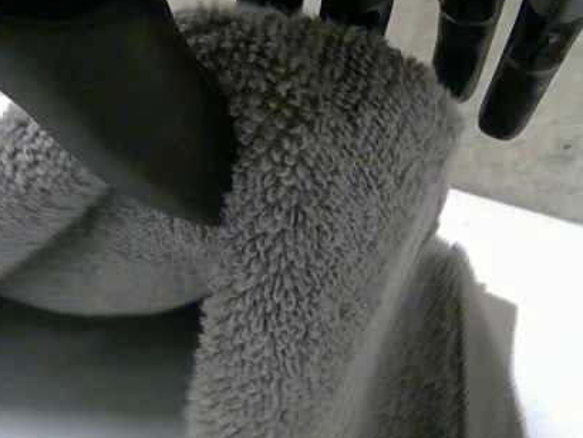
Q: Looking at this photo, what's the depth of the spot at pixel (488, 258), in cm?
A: Around 49.9 centimetres.
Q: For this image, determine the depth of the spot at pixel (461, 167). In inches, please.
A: Around 26.9 inches.
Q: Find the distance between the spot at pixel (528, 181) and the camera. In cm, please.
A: Around 64.4 centimetres.
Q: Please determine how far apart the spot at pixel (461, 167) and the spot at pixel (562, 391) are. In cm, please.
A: Around 38.8 centimetres.
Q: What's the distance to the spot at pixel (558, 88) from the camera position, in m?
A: Around 0.608 metres.
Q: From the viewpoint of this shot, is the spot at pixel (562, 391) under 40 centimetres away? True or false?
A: True.
